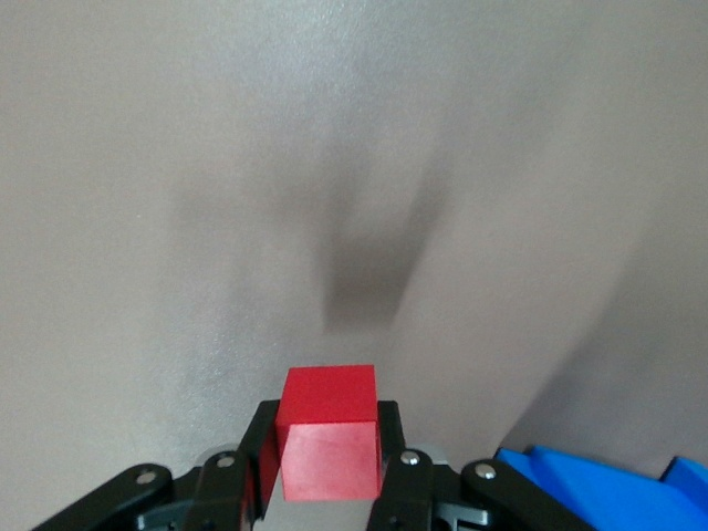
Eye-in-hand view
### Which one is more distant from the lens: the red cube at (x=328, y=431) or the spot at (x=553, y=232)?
The spot at (x=553, y=232) sits farther back.

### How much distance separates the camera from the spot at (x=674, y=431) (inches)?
10.4 in or so.

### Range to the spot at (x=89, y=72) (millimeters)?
It's about 184 mm away.

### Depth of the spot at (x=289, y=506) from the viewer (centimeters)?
I'd estimate 25.5 cm.

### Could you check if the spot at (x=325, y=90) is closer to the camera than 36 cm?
Yes.

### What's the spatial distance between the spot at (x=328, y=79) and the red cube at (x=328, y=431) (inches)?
Close to 5.9 in.

